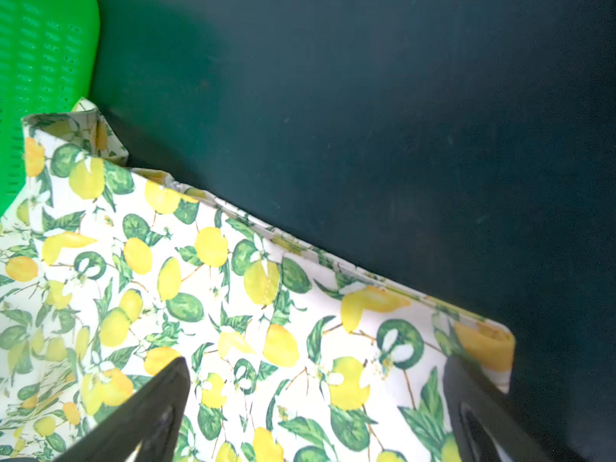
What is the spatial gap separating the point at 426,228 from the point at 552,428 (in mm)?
72

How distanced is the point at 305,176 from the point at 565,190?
3.79 inches

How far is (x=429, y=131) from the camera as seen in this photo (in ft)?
0.32

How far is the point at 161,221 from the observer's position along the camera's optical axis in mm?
154

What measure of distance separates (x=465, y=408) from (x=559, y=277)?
49 mm

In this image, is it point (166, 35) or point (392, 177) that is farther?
point (166, 35)

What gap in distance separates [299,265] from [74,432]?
0.27m

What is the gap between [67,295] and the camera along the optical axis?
19.9 centimetres

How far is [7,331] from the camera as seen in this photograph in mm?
225

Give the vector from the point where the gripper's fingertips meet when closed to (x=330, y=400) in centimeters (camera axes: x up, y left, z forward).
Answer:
(-2.2, -0.9, 2.1)

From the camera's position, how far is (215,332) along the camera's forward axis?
0.15 m

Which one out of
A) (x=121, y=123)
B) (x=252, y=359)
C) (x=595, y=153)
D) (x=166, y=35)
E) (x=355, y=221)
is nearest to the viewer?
(x=595, y=153)

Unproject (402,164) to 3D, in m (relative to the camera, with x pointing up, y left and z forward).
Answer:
(0.026, -0.039, 0.104)

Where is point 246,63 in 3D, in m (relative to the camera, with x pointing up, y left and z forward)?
(0.088, 0.034, 0.144)

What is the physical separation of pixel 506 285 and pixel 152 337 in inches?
7.66

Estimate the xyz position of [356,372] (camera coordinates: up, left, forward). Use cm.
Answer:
(-5.3, -2.0, 10.5)

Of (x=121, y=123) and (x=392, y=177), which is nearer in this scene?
(x=392, y=177)

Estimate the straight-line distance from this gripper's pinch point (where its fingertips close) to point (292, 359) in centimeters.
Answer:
3.2

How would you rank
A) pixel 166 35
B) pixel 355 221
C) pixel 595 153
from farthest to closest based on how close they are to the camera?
pixel 166 35 → pixel 355 221 → pixel 595 153

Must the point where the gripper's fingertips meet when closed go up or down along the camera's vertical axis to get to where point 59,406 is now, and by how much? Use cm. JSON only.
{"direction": "down", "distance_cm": 9.3}

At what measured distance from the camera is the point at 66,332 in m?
0.21

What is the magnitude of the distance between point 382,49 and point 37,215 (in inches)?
9.54

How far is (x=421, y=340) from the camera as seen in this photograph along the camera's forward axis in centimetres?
9.1

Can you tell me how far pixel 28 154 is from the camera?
0.574 feet

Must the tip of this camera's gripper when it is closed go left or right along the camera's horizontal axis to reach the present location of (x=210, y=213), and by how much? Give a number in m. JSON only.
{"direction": "left", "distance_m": 0.052}

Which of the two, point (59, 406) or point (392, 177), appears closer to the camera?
point (392, 177)

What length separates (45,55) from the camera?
19.3 cm
